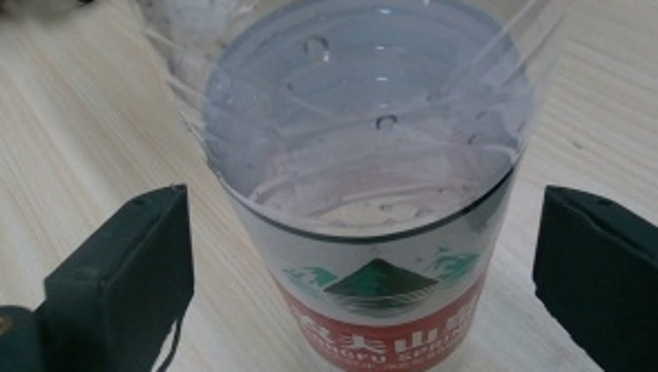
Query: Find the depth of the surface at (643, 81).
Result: 25.4cm.
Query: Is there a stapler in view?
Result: No
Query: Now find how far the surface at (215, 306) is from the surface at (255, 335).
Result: I'd say 2.3cm.
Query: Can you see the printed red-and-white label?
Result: Yes
